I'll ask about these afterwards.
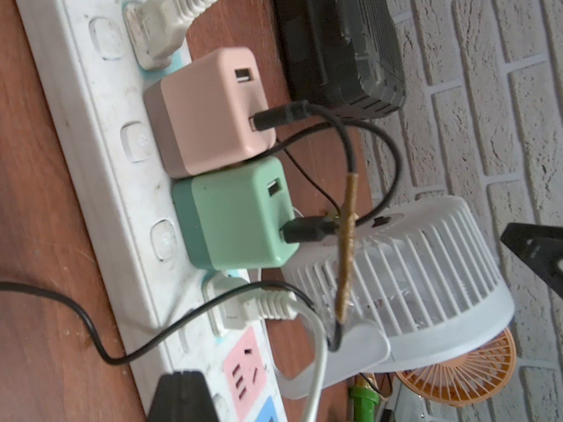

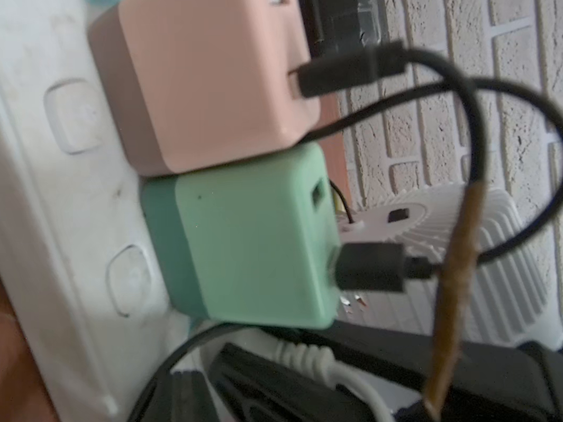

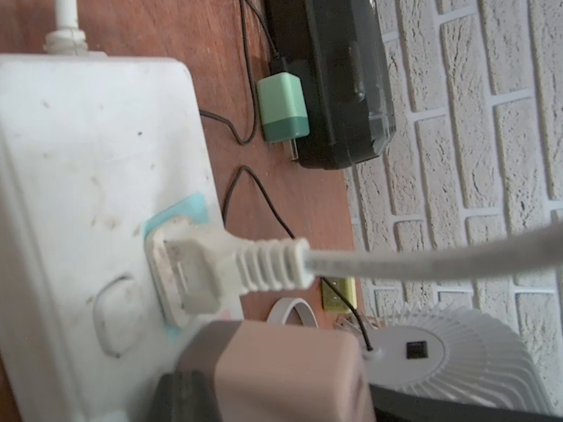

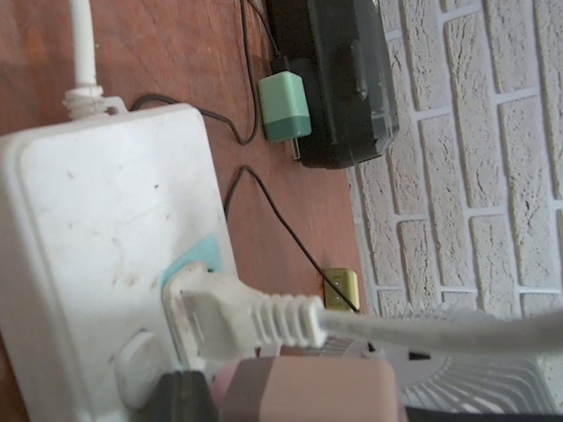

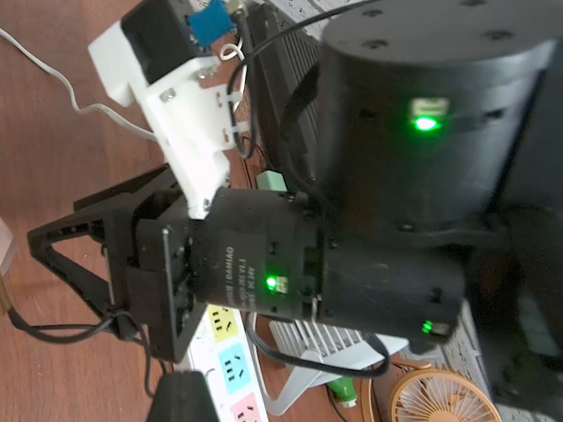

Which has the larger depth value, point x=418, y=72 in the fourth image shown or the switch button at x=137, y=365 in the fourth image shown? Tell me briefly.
Point x=418, y=72 in the fourth image shown, I'd say.
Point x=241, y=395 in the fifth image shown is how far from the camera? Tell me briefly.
Depth: 13.7 inches.
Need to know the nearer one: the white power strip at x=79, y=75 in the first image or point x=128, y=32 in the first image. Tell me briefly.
It looks like the white power strip at x=79, y=75 in the first image is nearer.
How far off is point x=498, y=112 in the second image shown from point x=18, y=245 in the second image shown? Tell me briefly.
Close to 25.6 inches.
